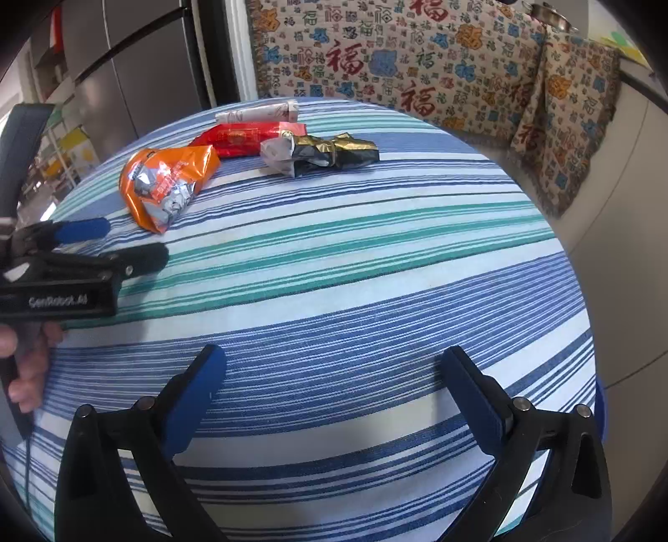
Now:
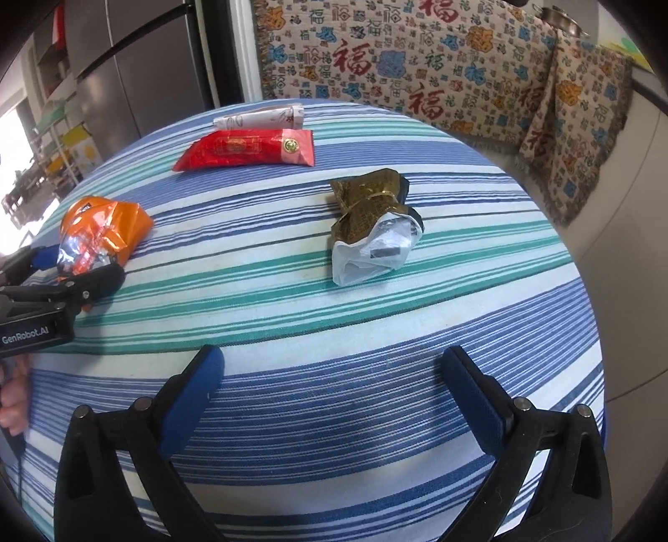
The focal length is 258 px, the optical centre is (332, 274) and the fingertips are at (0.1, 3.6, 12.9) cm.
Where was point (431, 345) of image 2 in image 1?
[416, 301]
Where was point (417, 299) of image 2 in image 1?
[402, 263]
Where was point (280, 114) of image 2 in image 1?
[277, 109]
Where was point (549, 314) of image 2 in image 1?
[532, 280]
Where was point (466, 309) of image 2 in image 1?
[448, 273]
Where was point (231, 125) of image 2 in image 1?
[232, 119]
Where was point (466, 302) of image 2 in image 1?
[449, 266]
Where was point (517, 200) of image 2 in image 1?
[500, 183]
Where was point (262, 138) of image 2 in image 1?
[261, 130]
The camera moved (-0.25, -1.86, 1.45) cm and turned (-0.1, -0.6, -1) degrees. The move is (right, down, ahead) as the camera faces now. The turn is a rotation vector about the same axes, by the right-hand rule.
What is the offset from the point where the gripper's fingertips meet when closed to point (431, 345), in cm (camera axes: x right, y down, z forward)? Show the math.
In image 1: (416, 301)
Lens distortion: too large to triangulate
Depth ≈ 11.1 cm
Right of the camera ≈ 4.7 cm
Down from the camera ≈ 3.3 cm
Offset = (right, down, depth) − fingertips = (4.7, 3.3, 11.1) − (0.1, 3.6, 12.9) = (4.6, -0.3, -1.8) cm
Between the fingers? maybe
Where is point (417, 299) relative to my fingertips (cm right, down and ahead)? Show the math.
In image 1: (402, 263)
Lens distortion: small
Corrected for the turn = (402, 263) rotated by (0.1, 0.6, 1) degrees = (405, 264)
Shift in y = 264 − 299 = -35 px
Pixels from centre = 264 − 274 = -10 px
Depth = (focal length × move down − pixels from centre × move ahead) ÷ shift = (258 × (-1.86) − (-10) × 1.45) ÷ (-35) = (-479.88 − (-14.5)) ÷ (-35) = -465.38 ÷ (-35) = 13.3 cm
Right of the camera ≈ 4.6 cm
Down from the camera ≈ 1.3 cm
Offset = (right, down, depth) − fingertips = (4.6, 1.3, 13.3) − (0.1, 3.6, 12.9) = (4.5, -2.3, 0.4) cm
Between the fingers? no
